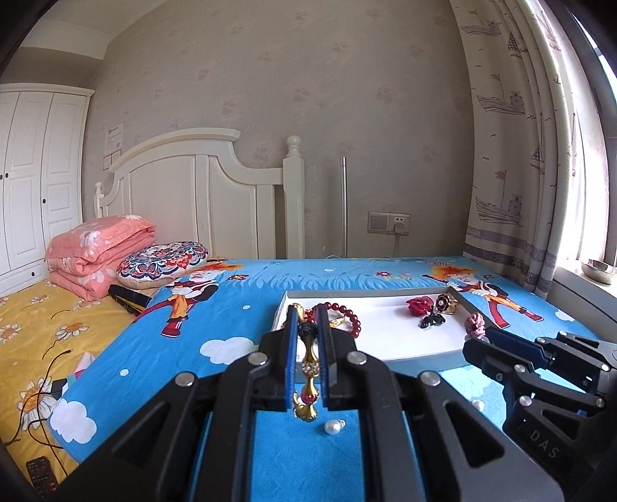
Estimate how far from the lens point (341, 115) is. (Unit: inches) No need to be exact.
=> 33 in.
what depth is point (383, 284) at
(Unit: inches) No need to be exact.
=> 18 in.
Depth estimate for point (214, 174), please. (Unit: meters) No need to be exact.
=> 0.96 m.
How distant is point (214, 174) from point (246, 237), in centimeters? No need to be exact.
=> 32 cm.
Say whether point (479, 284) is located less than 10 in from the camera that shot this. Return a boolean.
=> False
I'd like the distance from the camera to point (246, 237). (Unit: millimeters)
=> 1002 mm.
